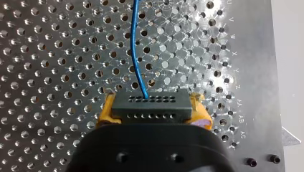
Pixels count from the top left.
line length the rigid black connector near [149, 103] to the spot at [34, 57] ... 20.9 centimeters
deeper object, the rigid black connector near [149, 103] vs the spot at [11, 107] ... the spot at [11, 107]
the spot at [153, 82] distance from viewpoint ... 27.2 centimeters
